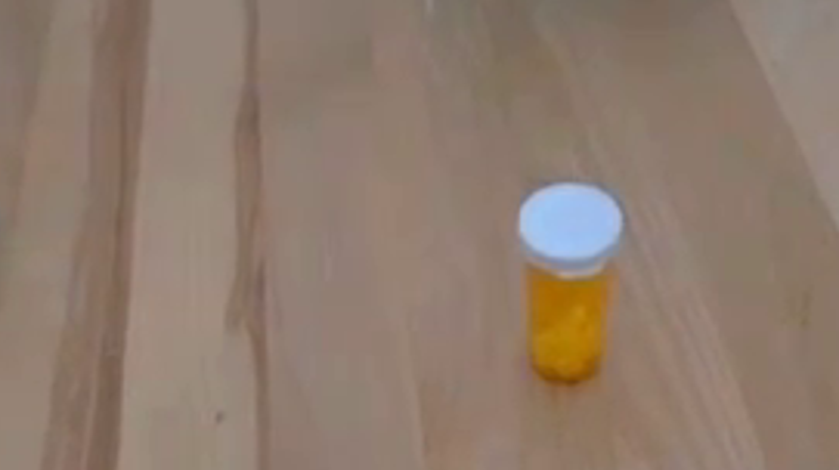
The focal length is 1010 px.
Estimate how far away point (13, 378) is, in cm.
32.8
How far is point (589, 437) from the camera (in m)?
0.288
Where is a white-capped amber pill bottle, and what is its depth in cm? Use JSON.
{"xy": [568, 221], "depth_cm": 25.5}
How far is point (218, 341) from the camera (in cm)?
32.5
